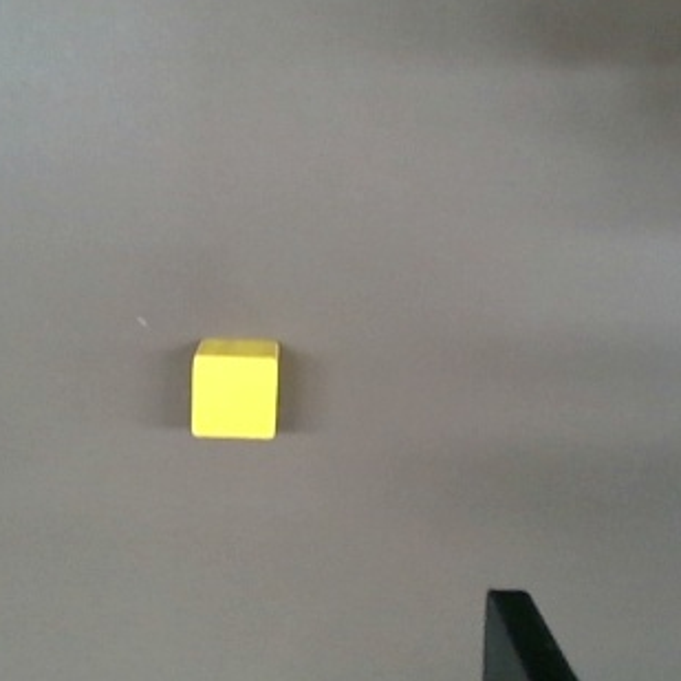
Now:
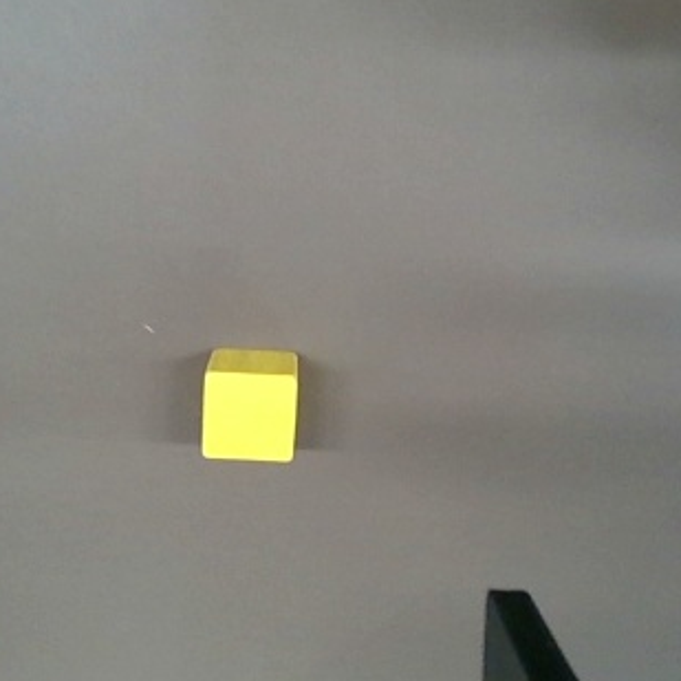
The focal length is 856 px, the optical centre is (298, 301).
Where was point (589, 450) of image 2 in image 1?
[549, 430]
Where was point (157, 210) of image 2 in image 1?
[149, 212]
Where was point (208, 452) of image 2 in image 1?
[197, 431]
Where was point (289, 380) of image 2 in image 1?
[271, 363]
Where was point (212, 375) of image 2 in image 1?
[200, 359]
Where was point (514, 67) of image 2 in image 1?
[469, 79]
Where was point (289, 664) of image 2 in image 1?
[276, 638]
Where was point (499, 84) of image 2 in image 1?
[456, 95]
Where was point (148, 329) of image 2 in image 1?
[142, 322]
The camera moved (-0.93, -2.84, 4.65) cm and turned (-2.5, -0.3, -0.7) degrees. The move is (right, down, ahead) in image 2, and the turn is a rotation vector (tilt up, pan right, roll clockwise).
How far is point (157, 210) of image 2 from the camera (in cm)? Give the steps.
Match in image 1: (149, 212)
Lens distortion: small
With the camera's turn undone = (149, 212) rotated by (2.5, 0.3, 0.7) degrees = (154, 172)
Shift in y = 172 - 210 = -38 px
Pixels from centre = 172 - 301 = -129 px
Depth = (focal length · move down - pixels from centre · move ahead) / shift = (856 · (-2.84) - (-129) · 4.65) / (-38) = (-2431.04 - (-599.85)) / (-38) = -1831.19 / (-38) = 48.2 cm
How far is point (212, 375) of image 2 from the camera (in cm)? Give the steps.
Match in image 1: (200, 359)
Lens distortion: small
With the camera's turn undone = (200, 359) rotated by (2.5, 0.3, 0.7) degrees = (204, 320)
Shift in y = 320 - 375 = -55 px
Pixels from centre = 320 - 301 = 19 px
Depth = (focal length · move down - pixels from centre · move ahead) / shift = (856 · (-2.84) - 19 · 4.65) / (-55) = (-2431.04 - 88.35) / (-55) = -2519.39 / (-55) = 45.8 cm
